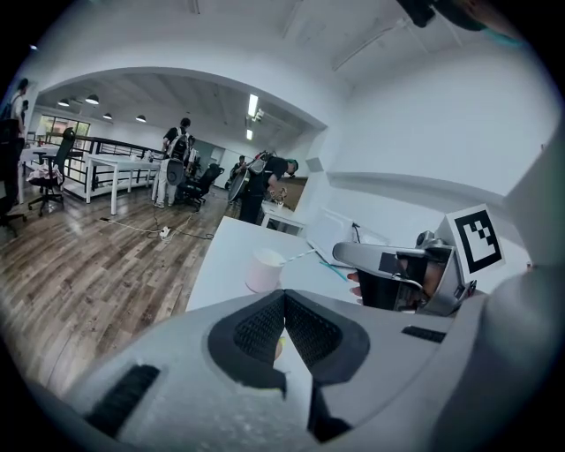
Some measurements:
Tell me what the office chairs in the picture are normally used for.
They are normally used for sitting on while working at a desk.

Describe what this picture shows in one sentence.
A wide-angle view past a gripper's dark jaws shows a white table with a pale cup and another device bearing a black-and-white marker, with people standing in a bright room with a wood-look floor behind.

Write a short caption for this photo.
Gripper at a white table in a busy workspace

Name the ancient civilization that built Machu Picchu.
The Inca

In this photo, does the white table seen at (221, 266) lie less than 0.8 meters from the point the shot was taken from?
Yes

